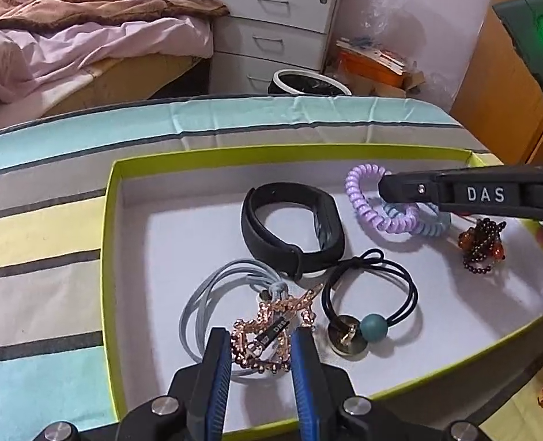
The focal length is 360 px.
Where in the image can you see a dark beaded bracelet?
(479, 247)

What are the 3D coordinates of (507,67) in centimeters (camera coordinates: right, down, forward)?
(78.6, -52.6, 91.2)

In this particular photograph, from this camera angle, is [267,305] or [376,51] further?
[376,51]

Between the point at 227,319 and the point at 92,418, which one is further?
the point at 227,319

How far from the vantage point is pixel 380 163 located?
24.6 centimetres

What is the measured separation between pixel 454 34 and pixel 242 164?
154.6 centimetres

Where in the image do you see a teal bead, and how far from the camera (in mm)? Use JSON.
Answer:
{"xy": [374, 328], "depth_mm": 149}

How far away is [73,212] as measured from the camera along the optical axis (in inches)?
7.62

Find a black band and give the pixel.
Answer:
[290, 229]

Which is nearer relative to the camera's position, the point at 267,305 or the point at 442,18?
the point at 267,305

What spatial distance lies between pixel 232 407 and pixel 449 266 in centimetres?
15.9

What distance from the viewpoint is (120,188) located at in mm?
186

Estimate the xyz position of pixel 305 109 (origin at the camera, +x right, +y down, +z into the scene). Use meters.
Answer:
(0.033, -0.106, 0.325)

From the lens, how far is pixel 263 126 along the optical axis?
291 mm

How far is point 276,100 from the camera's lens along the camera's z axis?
32.8 centimetres

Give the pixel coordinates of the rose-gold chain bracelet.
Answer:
(267, 338)

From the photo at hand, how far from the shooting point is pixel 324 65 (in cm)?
114.5

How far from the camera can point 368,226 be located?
0.720ft

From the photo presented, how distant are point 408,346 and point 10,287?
0.209m

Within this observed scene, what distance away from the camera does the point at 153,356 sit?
5.44 inches

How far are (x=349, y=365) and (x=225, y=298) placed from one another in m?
0.067
